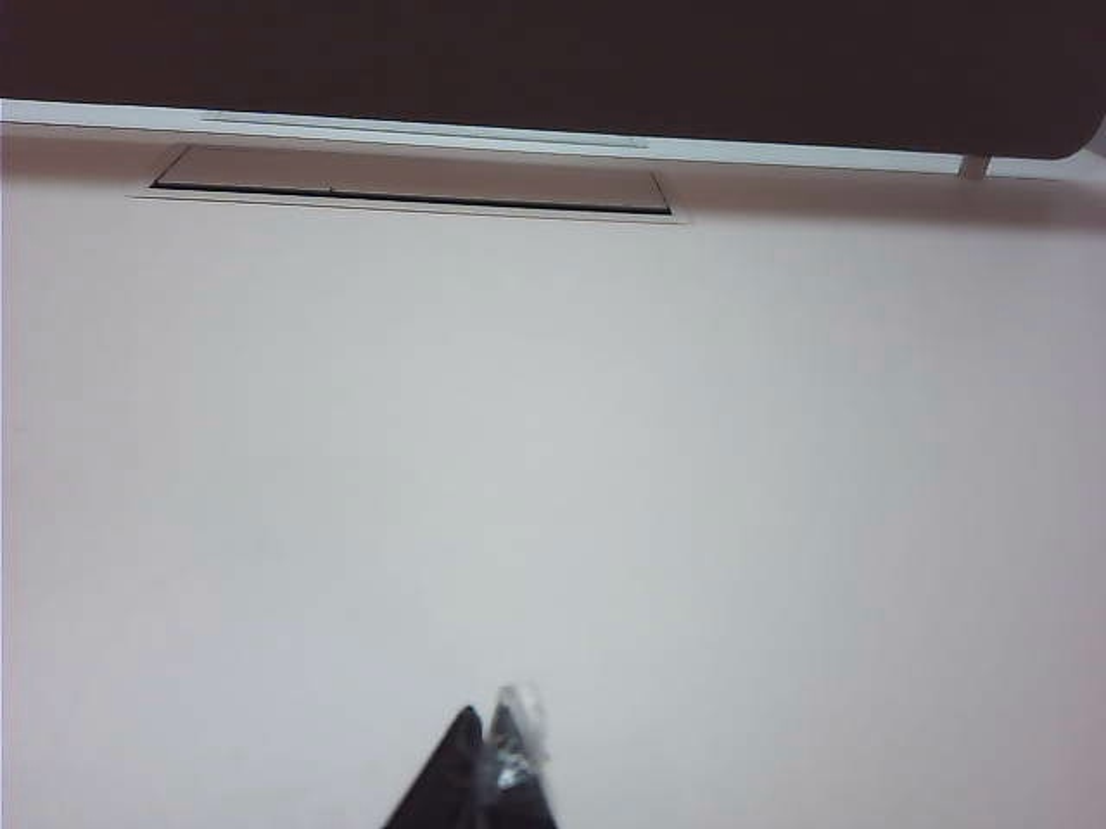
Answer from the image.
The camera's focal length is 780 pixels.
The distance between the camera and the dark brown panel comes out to 67.4 cm.
